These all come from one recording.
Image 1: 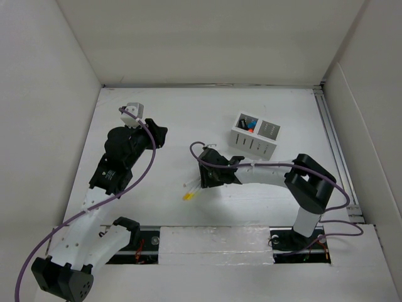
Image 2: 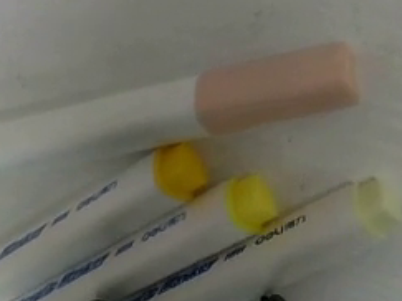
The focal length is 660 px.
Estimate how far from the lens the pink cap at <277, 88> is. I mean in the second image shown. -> 12.0 cm
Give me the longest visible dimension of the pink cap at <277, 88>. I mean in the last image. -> 3.1 cm
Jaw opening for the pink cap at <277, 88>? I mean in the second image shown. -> 1.2 cm
